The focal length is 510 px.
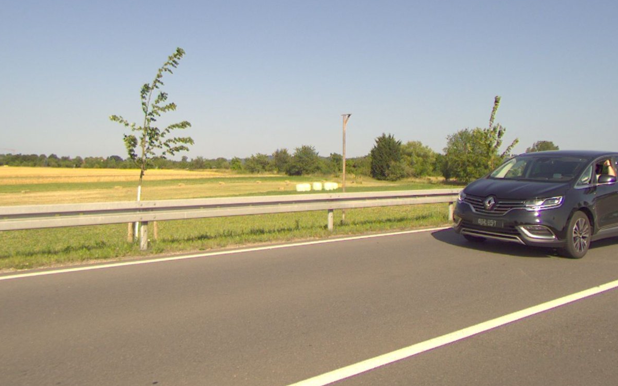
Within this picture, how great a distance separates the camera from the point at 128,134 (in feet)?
33.2

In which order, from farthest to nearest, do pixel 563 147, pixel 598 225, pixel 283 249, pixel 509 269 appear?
1. pixel 563 147
2. pixel 598 225
3. pixel 283 249
4. pixel 509 269

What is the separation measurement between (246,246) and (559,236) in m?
5.04

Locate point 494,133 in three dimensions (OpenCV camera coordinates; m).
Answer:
(7.24, -2.30, 21.34)

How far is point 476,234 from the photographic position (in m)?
10.3

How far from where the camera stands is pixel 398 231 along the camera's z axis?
33.4ft

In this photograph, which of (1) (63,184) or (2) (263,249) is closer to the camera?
(2) (263,249)

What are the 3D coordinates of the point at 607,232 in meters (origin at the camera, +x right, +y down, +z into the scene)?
(5.95, 0.73, 11.29)

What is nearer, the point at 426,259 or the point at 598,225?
the point at 426,259

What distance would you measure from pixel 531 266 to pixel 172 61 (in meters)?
8.11

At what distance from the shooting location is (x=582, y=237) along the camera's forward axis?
8965mm

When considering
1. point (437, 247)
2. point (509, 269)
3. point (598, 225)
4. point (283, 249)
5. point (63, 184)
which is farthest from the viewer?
point (63, 184)

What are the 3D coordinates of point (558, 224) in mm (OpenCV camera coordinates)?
(3938, 456, 8843)

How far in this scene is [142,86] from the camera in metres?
10.6

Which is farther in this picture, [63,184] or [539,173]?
[63,184]

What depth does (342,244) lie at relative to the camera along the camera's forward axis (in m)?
8.56

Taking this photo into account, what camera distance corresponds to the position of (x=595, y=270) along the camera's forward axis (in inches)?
294

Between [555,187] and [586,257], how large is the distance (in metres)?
1.15

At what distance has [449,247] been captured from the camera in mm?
8657

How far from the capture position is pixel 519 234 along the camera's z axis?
10.4 meters

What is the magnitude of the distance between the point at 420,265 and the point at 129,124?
7.23m

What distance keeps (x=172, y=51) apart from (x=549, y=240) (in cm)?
834

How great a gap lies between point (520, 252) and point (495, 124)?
13629 mm
